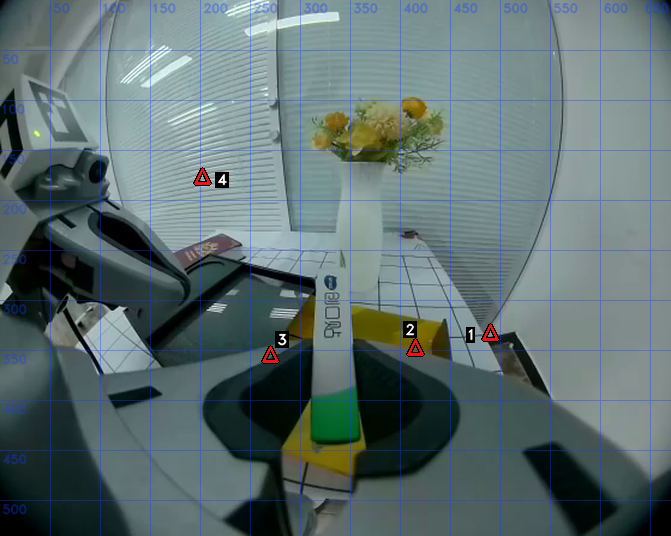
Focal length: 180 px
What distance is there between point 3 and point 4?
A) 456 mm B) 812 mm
B
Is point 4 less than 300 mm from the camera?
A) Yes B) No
B
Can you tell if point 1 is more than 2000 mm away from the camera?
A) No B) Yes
A
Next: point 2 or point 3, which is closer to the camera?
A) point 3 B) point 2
A
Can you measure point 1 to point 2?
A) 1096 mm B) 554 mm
A
